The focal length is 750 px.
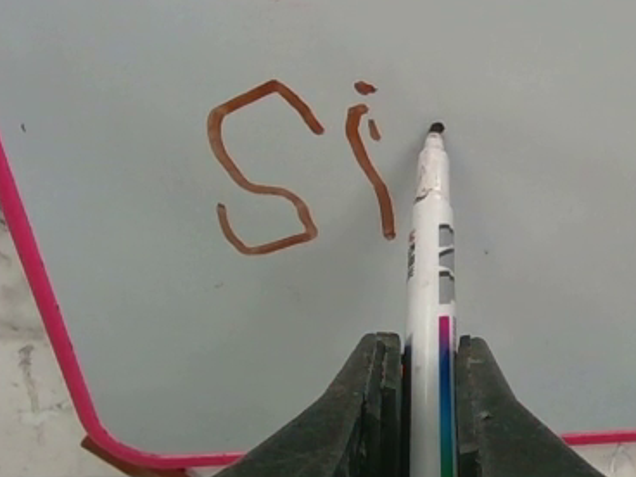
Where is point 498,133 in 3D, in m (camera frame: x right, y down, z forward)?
(0.049, -0.029, 0.200)

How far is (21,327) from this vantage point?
32.0cm

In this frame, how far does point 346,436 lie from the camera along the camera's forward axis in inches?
3.69

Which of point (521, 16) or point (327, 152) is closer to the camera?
point (521, 16)

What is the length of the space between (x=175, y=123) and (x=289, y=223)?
41mm

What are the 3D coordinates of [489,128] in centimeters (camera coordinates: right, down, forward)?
(4.7, -3.0, 19.9)

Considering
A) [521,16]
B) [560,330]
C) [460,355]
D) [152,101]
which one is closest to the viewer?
[460,355]

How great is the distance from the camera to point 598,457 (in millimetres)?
276

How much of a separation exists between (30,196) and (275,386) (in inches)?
3.65

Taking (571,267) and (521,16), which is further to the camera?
(571,267)

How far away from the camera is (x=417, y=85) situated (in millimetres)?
195

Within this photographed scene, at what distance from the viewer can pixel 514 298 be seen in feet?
0.746

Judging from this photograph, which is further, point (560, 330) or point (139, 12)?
point (560, 330)

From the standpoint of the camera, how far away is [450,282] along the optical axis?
15.4cm

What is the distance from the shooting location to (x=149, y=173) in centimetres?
21.5

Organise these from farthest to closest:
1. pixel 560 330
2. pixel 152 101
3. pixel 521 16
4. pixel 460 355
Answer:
pixel 560 330 → pixel 152 101 → pixel 521 16 → pixel 460 355

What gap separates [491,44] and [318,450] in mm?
130

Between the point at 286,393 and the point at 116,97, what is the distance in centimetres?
10.8

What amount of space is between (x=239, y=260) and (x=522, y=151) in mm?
88

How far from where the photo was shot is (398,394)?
11.8cm

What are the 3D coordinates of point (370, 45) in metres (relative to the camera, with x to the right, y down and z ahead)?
(0.014, -0.048, 0.191)

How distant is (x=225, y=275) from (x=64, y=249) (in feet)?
0.148

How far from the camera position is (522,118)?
0.197m
